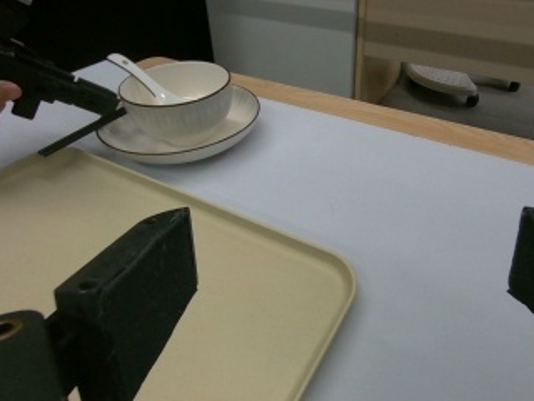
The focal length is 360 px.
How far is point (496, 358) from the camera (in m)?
0.224
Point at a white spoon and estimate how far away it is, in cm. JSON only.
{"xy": [139, 74], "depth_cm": 39.3}
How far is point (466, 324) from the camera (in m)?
0.241
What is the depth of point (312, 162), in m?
0.388
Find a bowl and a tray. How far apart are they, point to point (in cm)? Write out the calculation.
Bowl: pixel (181, 121), depth ~ 35.1 cm
Tray: pixel (50, 209), depth ~ 33.1 cm
Gap in the image plane ~ 14.1 cm
Depth gap = 35.1 - 33.1 = 2.0 cm
Total distance = sqrt(gap in the image plane**2 + depth gap**2) = sqrt(14.1**2 + 2.0**2) = 14.2 cm
